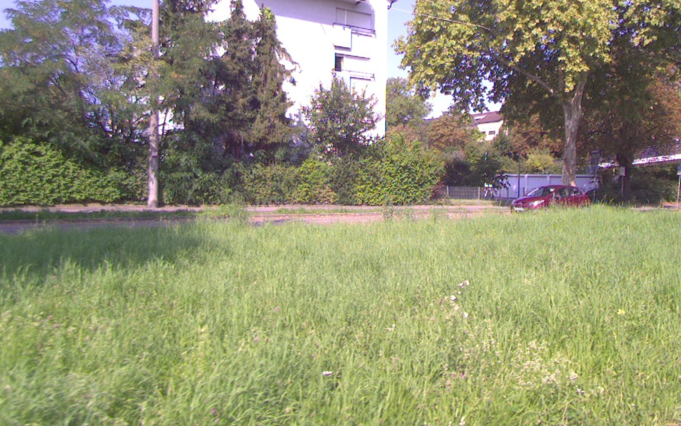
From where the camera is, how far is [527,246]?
7.39 meters

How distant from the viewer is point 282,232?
857 cm

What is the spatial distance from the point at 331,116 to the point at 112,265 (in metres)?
21.4

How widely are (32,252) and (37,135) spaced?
19.7 m

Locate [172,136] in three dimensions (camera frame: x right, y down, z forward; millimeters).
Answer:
(-7589, -3328, 24346)

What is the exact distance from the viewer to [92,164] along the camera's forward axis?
22860 millimetres

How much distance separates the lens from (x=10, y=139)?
21669mm

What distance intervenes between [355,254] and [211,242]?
2024 millimetres

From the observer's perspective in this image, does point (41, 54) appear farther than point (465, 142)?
No

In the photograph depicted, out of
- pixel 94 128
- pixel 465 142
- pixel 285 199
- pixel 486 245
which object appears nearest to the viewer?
pixel 486 245

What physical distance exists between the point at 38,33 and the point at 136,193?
7302 millimetres

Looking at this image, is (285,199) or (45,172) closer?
(45,172)

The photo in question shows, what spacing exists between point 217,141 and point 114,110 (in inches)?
187

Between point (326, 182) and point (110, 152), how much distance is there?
10.5 metres

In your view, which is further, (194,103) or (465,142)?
(465,142)

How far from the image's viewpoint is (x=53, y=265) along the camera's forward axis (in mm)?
5393

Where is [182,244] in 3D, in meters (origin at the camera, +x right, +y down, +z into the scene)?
(-2.11, 0.40, 7.28)

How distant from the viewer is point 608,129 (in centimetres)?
4007

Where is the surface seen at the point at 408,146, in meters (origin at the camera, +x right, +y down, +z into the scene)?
(4.02, -3.79, 31.34)

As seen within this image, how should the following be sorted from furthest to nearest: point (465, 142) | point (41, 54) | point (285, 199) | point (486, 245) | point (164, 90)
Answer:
point (465, 142) > point (285, 199) > point (164, 90) > point (41, 54) > point (486, 245)

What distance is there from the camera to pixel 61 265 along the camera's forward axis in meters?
6.20

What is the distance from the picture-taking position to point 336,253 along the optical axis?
6902 mm

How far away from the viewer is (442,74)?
33.7 m
